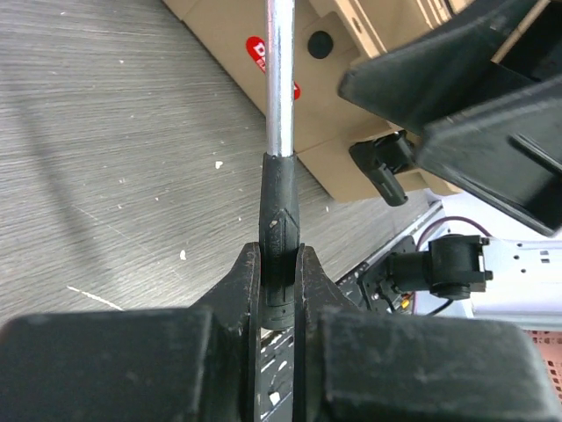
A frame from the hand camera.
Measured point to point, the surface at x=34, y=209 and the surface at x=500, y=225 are 0.810 m apart.
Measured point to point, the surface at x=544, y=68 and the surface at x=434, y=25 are 0.351 m apart.
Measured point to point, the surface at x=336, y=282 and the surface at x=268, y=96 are 0.394 m apart.
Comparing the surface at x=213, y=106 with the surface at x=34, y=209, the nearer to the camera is the surface at x=34, y=209.
